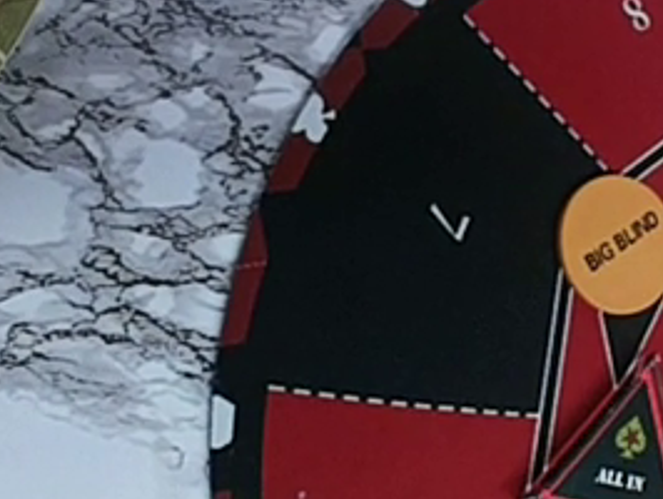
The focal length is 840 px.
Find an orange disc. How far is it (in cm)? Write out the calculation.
Pixel: (614, 238)
Endpoints: (618, 175), (618, 313)
Span in the image = 313 - 175 = 138 px
Real span ≈ 4.9 cm
Depth = focal length * real span / span in the image = 840 * 4.9 / 138 = 29.8 cm
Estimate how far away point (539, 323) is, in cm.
27.1
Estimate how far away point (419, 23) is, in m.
0.283
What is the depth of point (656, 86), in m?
0.314
